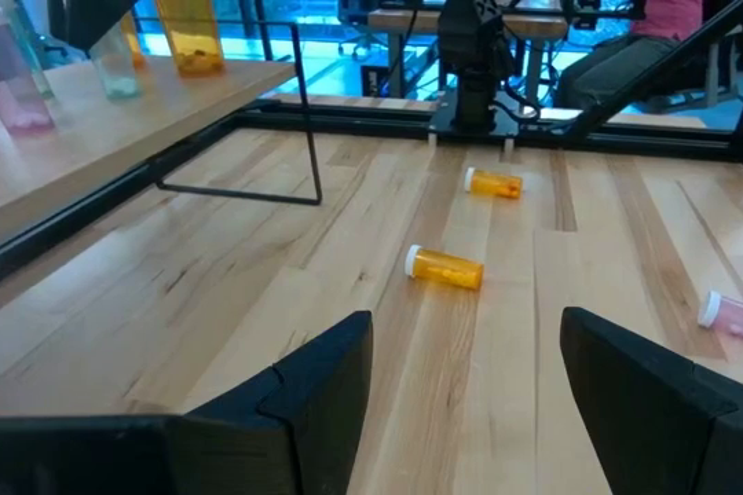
**Question:** The pink bottle at column 728, row 316 to the right of the gripper?
**Answer:** yep

**Question:** To get the orange bottle at column 431, row 266 over to the pink bottle at column 728, row 316, would it have to go right or left in the image?
**Answer:** right

**Question:** Can you tell me whether moving the gripper 13 centimetres forward would bring its fingertips beyond the orange bottle at column 431, row 266?
**Answer:** nope

